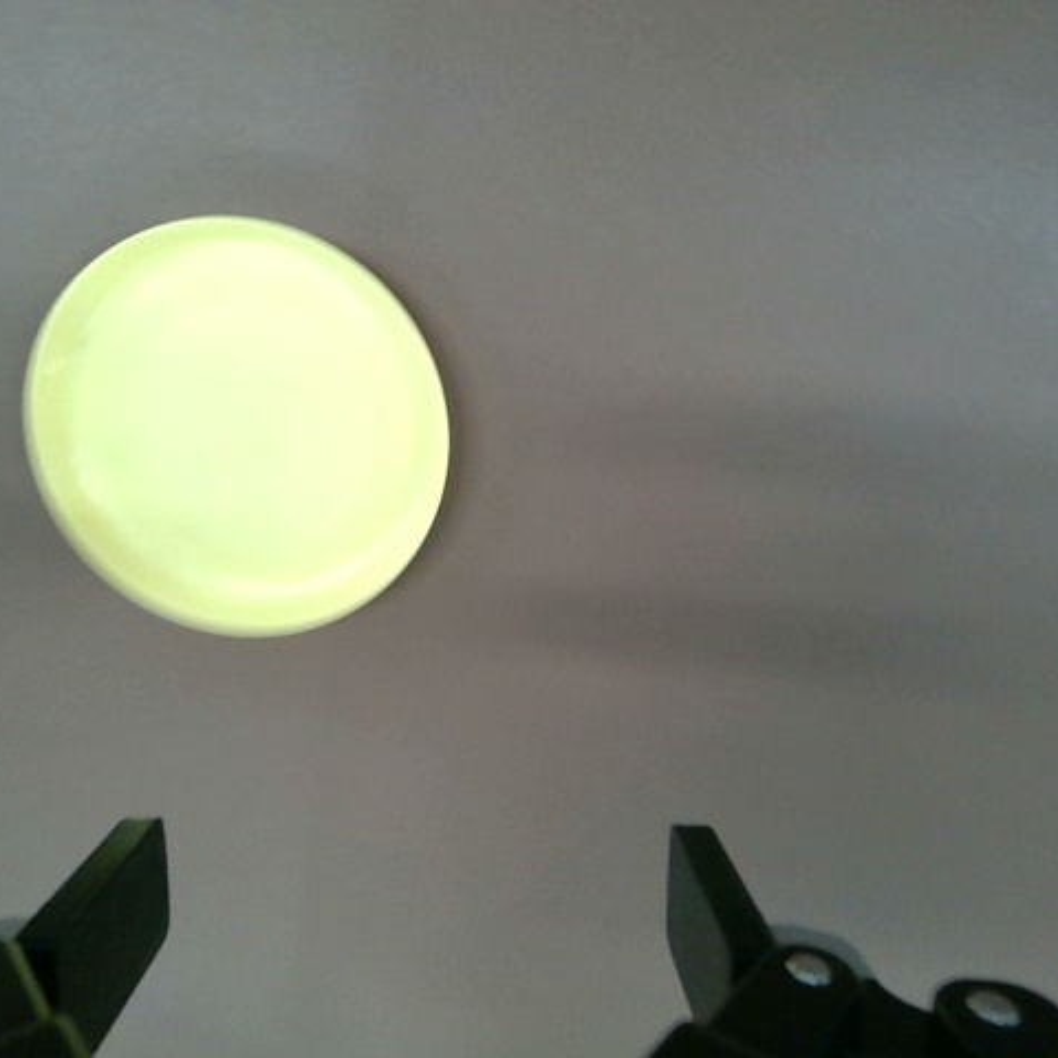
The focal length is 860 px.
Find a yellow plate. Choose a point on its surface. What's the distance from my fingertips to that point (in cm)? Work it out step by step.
Where the fingertips would meet: pixel (427, 843), depth ≈ 16.4 cm
Yellow plate: pixel (236, 424), depth ≈ 38.7 cm
Ahead = object depth - fingertip depth = 38.7 - 16.4 = 22.3 cm
Right of the fingertips ≈ -10.1 cm
Down from the fingertips ≈ -10.9 cm
Total distance = √(ahead² + right² + down²) = √(22.3² + (-10.1)² + (-10.9)²) = 26.8 cm
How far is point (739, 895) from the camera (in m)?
0.12
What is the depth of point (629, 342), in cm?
37.6
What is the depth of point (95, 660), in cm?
42.4
